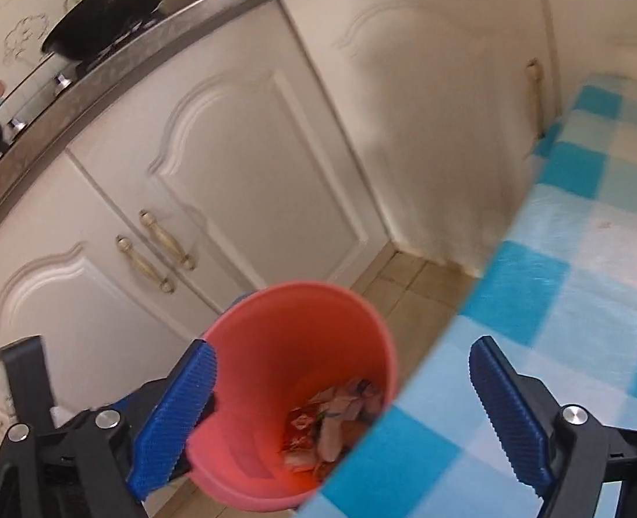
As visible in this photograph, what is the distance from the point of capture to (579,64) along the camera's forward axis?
270mm

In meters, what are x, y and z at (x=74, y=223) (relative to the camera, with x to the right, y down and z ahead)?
(-0.347, -0.046, 0.420)

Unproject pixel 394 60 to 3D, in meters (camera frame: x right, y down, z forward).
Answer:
(0.106, -0.289, 0.457)

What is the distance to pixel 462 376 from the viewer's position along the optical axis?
154 millimetres

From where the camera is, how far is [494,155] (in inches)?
18.49

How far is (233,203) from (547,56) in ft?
1.673

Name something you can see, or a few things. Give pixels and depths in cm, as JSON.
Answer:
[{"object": "blue-checked tablecloth", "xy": [636, 270], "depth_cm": 13.7}]

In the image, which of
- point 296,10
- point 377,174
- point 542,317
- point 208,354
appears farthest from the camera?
point 377,174

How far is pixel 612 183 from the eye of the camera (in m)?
0.176

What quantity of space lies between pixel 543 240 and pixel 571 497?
0.559 ft

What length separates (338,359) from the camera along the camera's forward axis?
17.80 inches

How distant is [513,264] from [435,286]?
2.341 ft

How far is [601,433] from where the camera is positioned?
5.4cm

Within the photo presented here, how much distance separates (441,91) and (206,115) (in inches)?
13.78

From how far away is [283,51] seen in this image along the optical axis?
542mm

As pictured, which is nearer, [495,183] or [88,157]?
[88,157]

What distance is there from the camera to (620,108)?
0.700 feet

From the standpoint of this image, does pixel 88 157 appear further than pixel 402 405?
Yes
